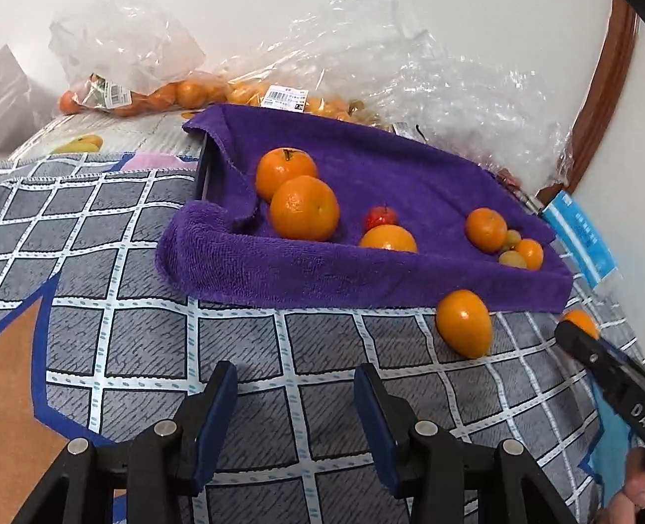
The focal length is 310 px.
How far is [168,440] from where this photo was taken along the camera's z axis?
0.061 m

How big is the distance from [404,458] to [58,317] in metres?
0.153

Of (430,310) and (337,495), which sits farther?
(430,310)

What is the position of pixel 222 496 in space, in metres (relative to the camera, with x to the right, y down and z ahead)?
(-0.033, 0.080, 0.078)

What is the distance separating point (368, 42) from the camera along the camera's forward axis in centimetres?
34.4

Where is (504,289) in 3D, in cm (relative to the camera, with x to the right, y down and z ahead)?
(13.1, 1.7, 19.1)

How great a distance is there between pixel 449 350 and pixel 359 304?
6.3 cm

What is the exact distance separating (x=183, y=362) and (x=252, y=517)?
0.069m

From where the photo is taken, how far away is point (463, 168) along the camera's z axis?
349 mm

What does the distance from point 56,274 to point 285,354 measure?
131 mm

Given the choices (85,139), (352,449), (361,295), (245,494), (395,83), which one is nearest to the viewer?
(245,494)

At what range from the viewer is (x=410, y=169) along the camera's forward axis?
331 millimetres

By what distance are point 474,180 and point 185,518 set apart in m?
0.411

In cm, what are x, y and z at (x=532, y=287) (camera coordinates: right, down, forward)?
(17.0, 1.6, 20.3)

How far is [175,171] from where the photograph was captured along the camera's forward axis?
0.681 feet

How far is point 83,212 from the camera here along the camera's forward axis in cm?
15.6

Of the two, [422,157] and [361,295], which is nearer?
[361,295]

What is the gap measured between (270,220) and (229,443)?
13.2 centimetres

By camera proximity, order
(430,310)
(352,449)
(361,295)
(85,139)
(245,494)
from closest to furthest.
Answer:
(245,494), (352,449), (361,295), (430,310), (85,139)

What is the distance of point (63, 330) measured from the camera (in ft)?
0.326

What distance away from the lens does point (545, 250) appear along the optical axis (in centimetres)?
25.9

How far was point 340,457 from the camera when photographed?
102 millimetres

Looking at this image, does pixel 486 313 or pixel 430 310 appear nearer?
pixel 486 313
